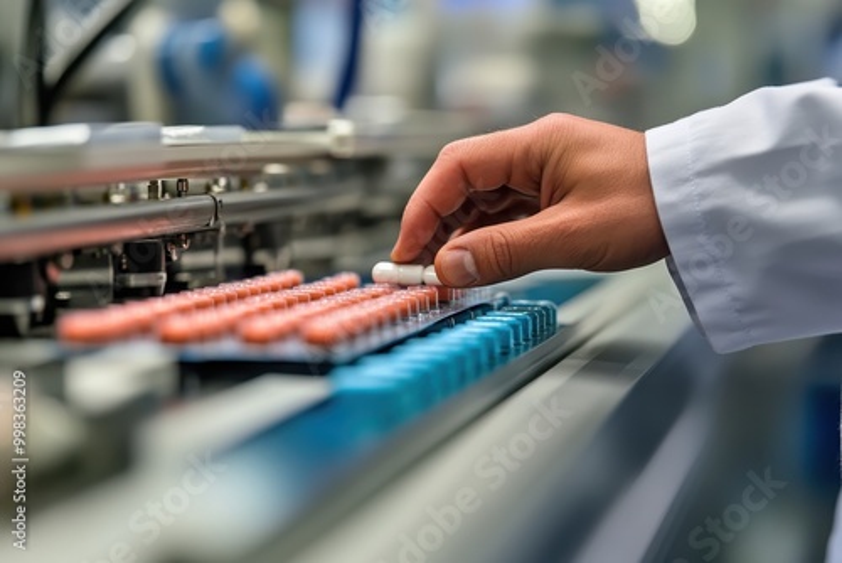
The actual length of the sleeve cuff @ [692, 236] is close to 11 cm.
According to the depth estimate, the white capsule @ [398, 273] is 67 cm from the camera.
